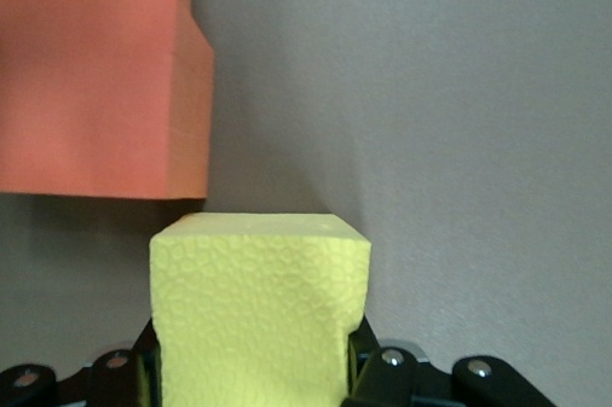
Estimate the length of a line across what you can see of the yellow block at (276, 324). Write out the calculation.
True size: about 5.4 cm
Edge pixels: (154, 324), (357, 324)
Size in the image = 357 - 154 = 203 px
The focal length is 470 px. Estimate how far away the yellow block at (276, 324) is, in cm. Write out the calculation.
Depth = focal length * true size / size in the image = 470 * 5.4 / 203 = 12.5 cm
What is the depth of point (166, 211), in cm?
18.8
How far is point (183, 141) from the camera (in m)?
0.15
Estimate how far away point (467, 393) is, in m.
0.10
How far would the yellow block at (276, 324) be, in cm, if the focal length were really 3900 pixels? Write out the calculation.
Depth = focal length * true size / size in the image = 3900 * 5.4 / 203 = 103.7 cm
